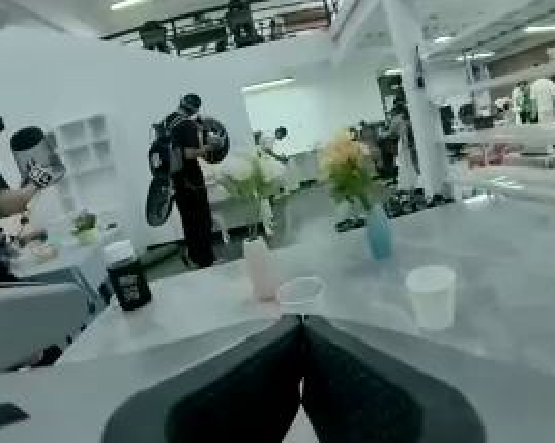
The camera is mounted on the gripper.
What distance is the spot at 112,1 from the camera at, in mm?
roughly 4802 mm
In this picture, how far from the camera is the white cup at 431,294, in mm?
roughly 387 mm
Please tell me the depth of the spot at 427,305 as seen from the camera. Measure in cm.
roughly 39.6 cm
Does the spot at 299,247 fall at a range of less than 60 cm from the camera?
no
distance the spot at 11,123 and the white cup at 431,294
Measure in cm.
roughly 492.6 cm
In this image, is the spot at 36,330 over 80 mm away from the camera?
yes
